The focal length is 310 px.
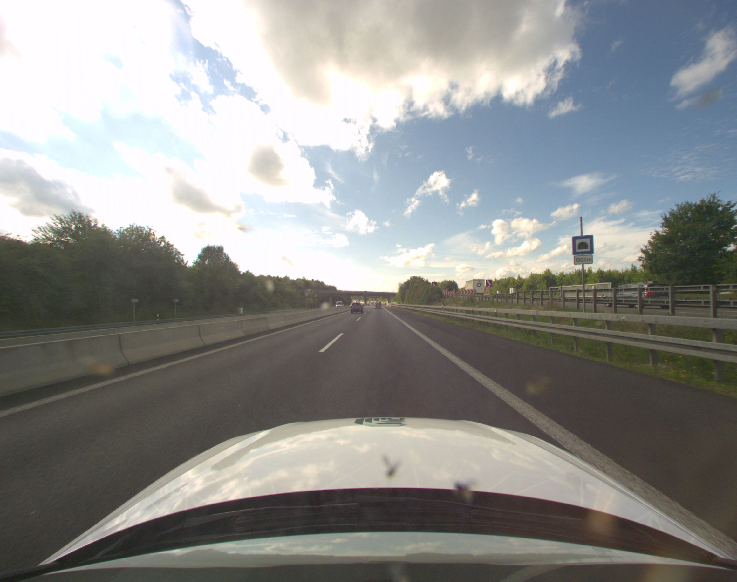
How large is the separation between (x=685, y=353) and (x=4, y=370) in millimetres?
12601

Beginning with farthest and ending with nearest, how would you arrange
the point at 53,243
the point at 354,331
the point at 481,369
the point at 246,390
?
the point at 53,243 → the point at 354,331 → the point at 481,369 → the point at 246,390

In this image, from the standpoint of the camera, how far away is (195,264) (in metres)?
62.6

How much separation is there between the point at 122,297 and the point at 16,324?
8.96m

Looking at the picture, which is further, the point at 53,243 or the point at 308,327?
the point at 53,243

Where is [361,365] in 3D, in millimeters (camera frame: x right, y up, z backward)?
(-153, -1814, -7472)

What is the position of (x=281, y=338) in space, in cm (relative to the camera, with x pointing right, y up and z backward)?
(-384, -211, -1367)

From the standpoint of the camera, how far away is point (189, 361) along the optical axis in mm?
8540

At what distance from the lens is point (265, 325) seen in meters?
18.1

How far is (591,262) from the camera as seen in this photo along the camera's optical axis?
1364 cm

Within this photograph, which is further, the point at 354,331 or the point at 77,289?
the point at 77,289

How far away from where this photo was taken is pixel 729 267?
73.0ft

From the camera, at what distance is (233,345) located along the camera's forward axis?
11552 millimetres

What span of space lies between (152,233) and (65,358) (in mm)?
34519

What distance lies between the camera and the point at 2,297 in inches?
866

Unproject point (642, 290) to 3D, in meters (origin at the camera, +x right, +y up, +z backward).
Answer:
(10.55, 0.01, -11.59)

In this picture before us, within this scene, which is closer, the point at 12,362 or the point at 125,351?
the point at 12,362

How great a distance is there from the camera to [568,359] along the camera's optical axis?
769cm

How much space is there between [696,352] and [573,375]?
2144 millimetres

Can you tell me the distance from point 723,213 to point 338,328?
33.2 meters

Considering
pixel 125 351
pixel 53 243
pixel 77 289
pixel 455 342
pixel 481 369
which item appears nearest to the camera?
pixel 481 369

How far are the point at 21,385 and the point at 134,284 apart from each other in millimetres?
31406

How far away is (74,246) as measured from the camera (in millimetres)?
31976
